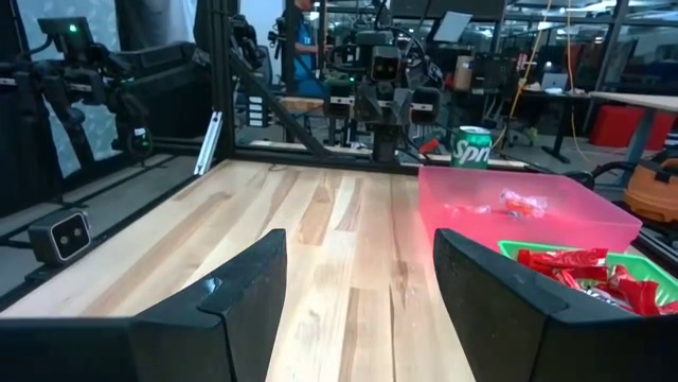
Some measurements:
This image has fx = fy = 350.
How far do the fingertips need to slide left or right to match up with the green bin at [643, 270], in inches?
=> 11.9 inches to the right
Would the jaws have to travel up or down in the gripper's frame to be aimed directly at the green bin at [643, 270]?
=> down
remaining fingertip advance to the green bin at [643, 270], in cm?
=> 20.3 centimeters
